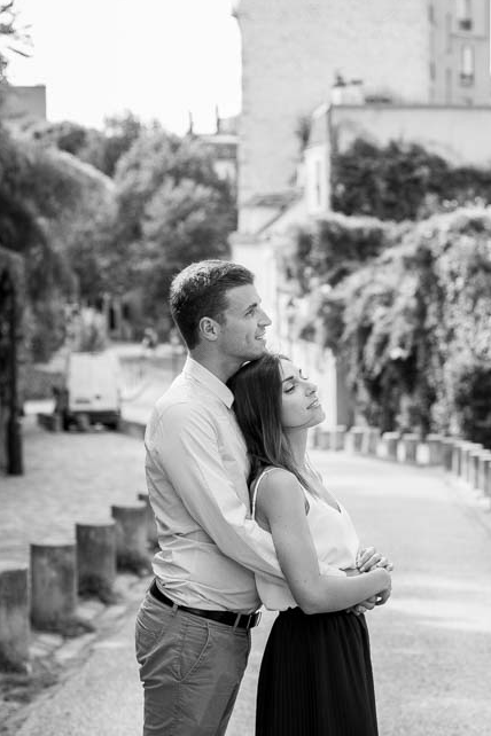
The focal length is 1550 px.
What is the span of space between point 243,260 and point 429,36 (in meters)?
10.9

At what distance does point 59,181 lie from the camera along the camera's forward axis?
24269mm

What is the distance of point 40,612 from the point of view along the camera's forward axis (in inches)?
396

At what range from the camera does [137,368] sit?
243ft

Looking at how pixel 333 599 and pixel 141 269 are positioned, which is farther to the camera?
pixel 141 269

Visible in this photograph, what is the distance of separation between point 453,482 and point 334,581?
2082cm

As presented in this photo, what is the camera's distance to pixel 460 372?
98.2 ft

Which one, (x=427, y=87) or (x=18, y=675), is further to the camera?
(x=427, y=87)

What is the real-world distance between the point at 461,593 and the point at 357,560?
8005 mm

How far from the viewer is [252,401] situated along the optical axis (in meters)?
3.96

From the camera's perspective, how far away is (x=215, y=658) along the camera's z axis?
13.1 feet

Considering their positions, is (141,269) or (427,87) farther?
(141,269)

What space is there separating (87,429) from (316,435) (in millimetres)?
8919

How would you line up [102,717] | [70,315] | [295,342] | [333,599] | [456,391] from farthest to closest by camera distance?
1. [295,342]
2. [70,315]
3. [456,391]
4. [102,717]
5. [333,599]

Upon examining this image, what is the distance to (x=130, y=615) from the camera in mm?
10872

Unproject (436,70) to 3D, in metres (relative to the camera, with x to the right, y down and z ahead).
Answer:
(8.86, -13.79, 72.28)

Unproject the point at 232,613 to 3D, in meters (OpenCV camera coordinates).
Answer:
(-0.03, 0.64, 4.04)

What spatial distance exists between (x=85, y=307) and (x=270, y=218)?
18.7 m

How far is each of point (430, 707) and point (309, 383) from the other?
407 centimetres

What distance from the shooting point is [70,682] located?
8437 mm

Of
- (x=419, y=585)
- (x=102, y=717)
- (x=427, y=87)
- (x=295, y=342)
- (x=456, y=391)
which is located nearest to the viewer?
(x=102, y=717)

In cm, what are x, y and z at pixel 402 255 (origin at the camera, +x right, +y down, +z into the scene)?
(318, -229, 3157)

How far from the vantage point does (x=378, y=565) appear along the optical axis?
4.01 m
